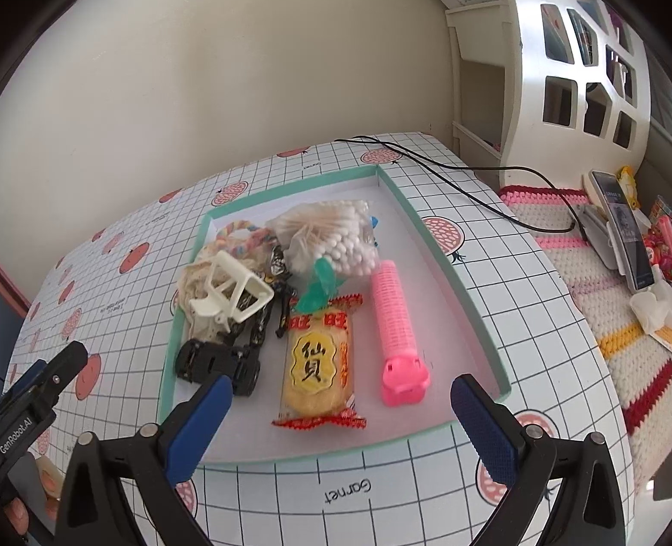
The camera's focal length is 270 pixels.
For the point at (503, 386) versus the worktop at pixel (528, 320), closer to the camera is the point at (503, 386).
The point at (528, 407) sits 12.7 cm from the camera.
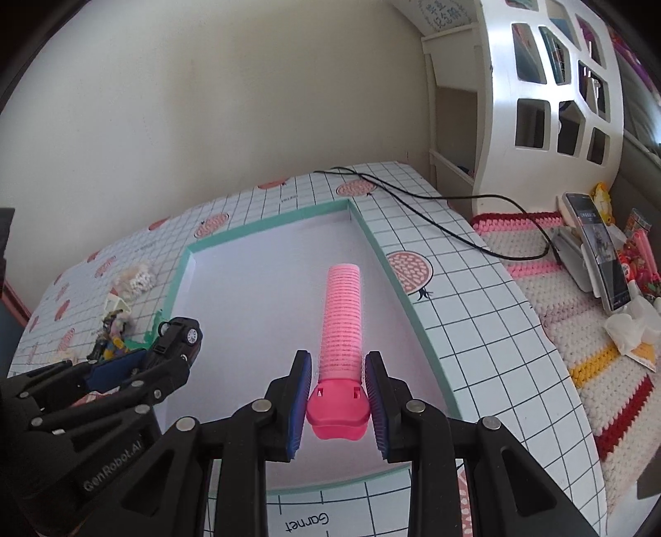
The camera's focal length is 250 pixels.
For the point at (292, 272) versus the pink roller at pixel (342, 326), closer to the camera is the pink roller at pixel (342, 326).
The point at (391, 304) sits 21.8 cm from the camera.
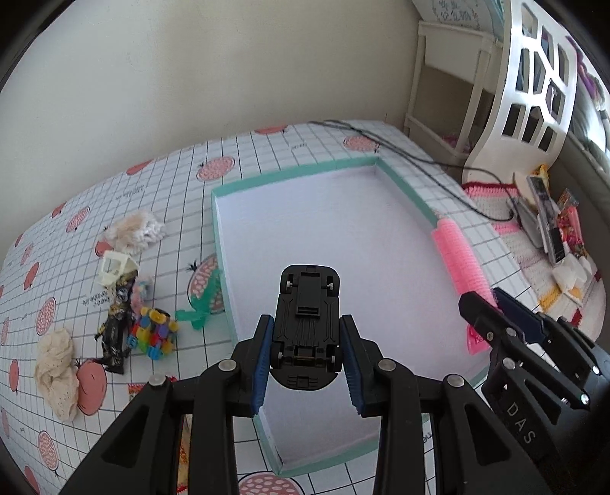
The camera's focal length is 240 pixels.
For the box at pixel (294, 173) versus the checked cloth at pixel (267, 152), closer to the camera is the box.
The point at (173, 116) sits 37.3 cm from the camera.
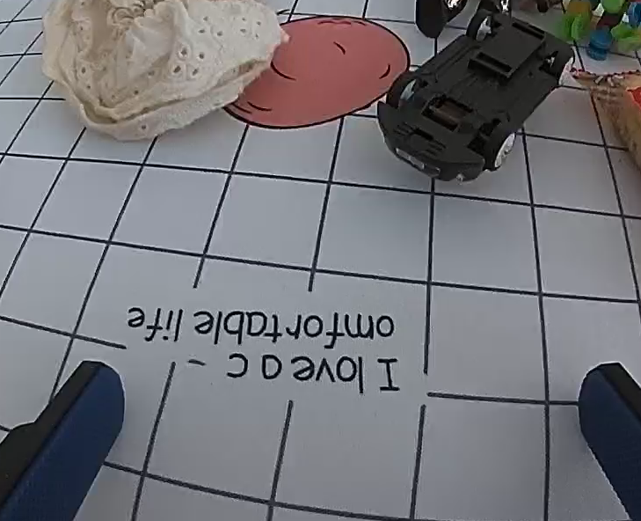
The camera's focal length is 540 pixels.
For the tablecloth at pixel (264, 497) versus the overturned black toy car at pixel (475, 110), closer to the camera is the tablecloth.
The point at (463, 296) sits 13.1 cm from the camera.
